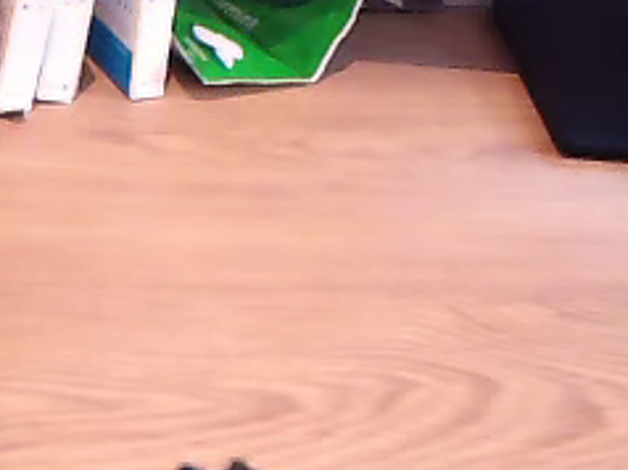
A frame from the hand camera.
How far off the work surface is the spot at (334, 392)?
0.00 m
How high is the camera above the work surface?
0.22 m
